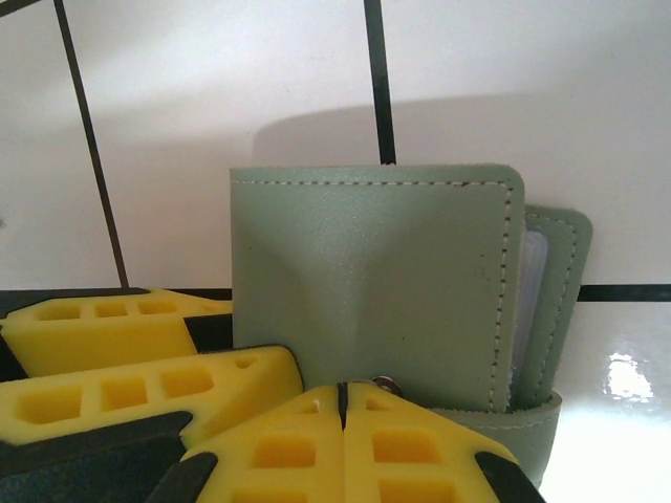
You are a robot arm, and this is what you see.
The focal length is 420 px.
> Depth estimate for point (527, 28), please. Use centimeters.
8.4 cm
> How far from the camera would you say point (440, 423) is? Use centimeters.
7.1 cm
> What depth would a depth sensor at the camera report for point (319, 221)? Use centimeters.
9.4 cm
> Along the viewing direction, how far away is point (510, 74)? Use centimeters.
8.7 cm
